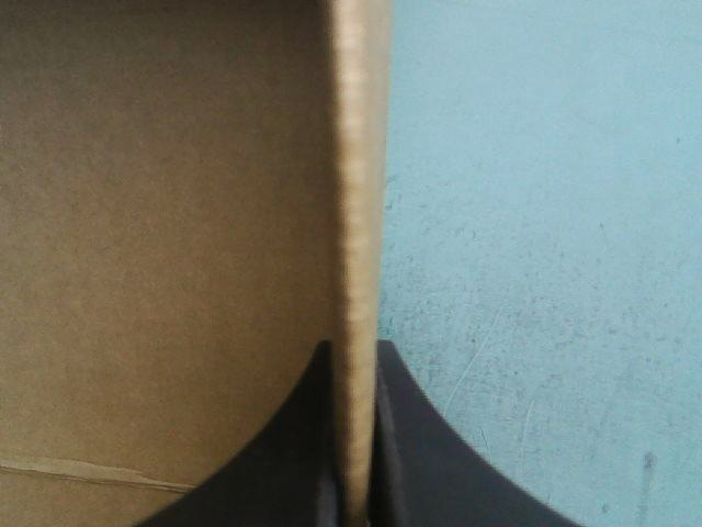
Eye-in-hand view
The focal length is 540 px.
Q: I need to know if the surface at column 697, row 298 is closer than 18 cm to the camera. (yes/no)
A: No.
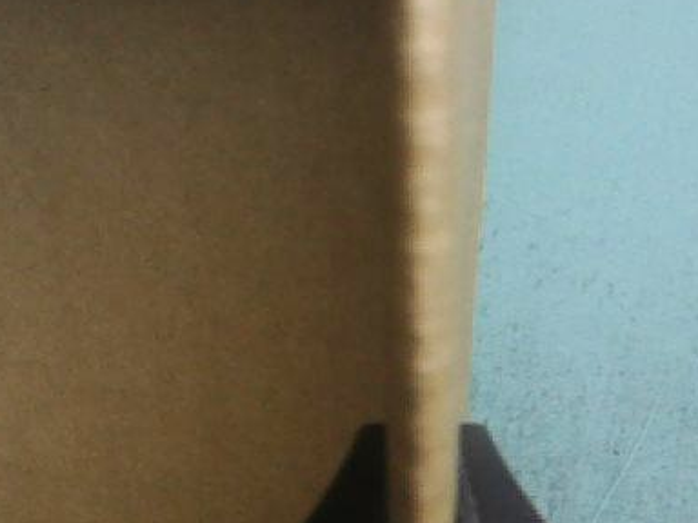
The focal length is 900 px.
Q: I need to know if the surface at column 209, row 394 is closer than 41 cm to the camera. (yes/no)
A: Yes.
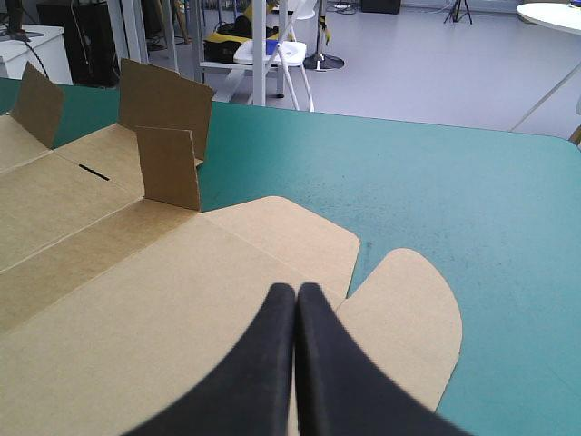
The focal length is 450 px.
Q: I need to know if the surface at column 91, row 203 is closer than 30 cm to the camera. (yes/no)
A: No.
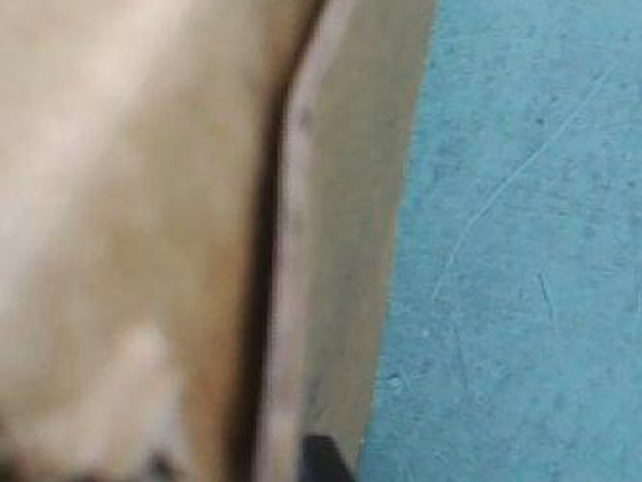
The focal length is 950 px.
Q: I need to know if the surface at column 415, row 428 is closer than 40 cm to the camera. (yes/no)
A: Yes.
